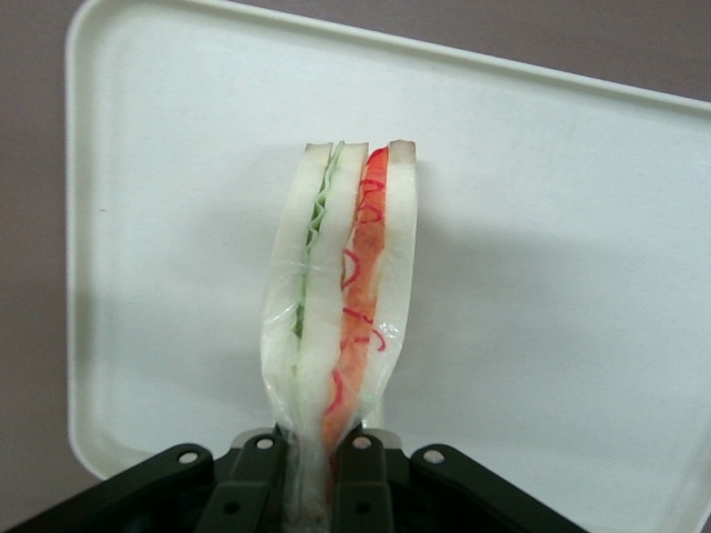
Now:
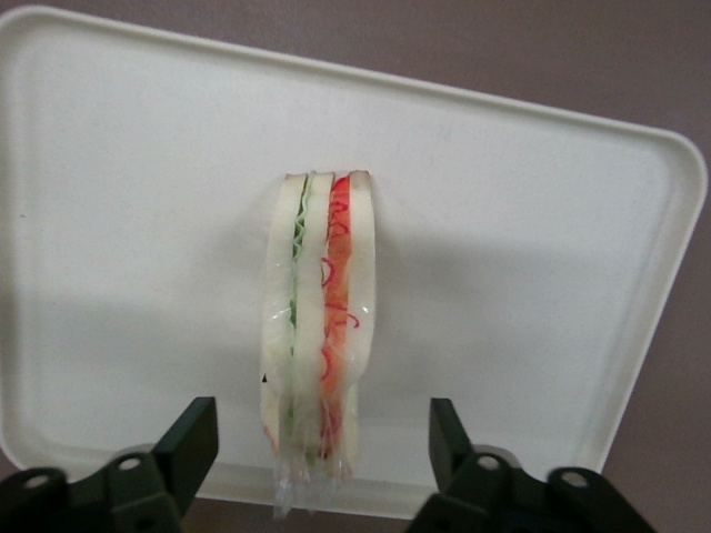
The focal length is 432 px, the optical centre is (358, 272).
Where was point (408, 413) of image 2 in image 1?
[497, 433]
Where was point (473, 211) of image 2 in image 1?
[591, 217]
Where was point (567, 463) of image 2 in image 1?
[669, 496]
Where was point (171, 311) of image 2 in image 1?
[252, 316]
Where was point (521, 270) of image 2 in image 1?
[638, 283]
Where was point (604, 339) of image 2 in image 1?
out of view
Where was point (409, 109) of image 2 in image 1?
[529, 101]
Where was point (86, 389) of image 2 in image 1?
[158, 393]
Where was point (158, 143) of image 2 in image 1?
[248, 134]
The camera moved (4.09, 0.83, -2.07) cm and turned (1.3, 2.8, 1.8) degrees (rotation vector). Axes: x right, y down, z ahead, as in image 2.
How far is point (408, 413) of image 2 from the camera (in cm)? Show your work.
In image 1: (497, 433)
Lens distortion: small
Corrected for the turn = (497, 433) rotated by (-1.3, -2.8, -1.8) degrees = (480, 438)
Shift in x = 480 - 408 = 72 px
Pixels from centre = 480 - 358 = 122 px
Depth = (focal length * move right - pixels from centre * move ahead) / shift = (432 * 4.09 - 122 * (-2.07)) / 72 = (1766.88 - (-252.54)) / 72 = 2019.42 / 72 = 28.0 cm
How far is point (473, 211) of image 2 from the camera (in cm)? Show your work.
In image 1: (591, 217)
Lens distortion: small
Corrected for the turn = (591, 217) rotated by (-1.3, -2.8, -1.8) degrees = (562, 221)
Shift in x = 562 - 473 = 89 px
Pixels from centre = 562 - 358 = 204 px
Depth = (focal length * move right - pixels from centre * move ahead) / shift = (432 * 4.09 - 204 * (-2.07)) / 89 = (1766.88 - (-422.28)) / 89 = 2189.16 / 89 = 24.6 cm
